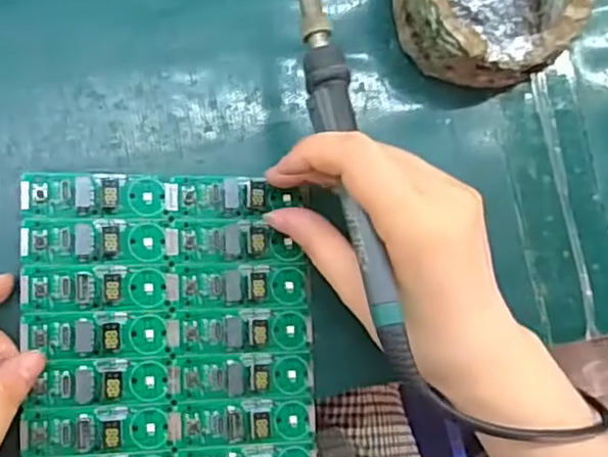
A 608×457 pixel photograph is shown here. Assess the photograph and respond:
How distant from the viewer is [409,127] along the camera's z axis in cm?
34.8

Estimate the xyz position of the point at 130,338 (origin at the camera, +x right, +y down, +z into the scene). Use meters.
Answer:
(-0.081, 0.052, 0.298)

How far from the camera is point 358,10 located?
0.35 m

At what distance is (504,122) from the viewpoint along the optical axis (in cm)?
36.2

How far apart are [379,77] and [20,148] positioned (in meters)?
0.18

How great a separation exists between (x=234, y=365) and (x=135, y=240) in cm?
7.6

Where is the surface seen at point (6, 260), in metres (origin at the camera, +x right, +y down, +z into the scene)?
(-0.143, 0.015, 0.301)

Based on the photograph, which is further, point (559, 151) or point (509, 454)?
point (559, 151)

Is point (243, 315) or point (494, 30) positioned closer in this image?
point (243, 315)

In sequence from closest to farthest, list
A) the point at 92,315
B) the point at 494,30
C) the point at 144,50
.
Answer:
1. the point at 92,315
2. the point at 144,50
3. the point at 494,30

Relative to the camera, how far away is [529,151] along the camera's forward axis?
364 mm

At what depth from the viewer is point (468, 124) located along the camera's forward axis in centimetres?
35.5

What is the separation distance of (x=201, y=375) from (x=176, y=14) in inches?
7.05

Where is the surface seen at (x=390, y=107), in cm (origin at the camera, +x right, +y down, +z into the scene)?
(4.3, -6.1, 34.9)

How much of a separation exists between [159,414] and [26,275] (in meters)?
0.09

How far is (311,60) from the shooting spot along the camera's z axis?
0.29 metres

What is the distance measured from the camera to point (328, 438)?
414 millimetres

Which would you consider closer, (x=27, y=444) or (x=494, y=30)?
(x=27, y=444)

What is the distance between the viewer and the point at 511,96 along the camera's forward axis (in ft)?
1.20

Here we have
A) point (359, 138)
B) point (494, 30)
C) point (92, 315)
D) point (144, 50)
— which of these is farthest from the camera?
point (494, 30)

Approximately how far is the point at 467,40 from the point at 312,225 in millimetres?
113

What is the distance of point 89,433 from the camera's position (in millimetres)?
286

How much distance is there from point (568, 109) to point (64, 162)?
26.3 cm
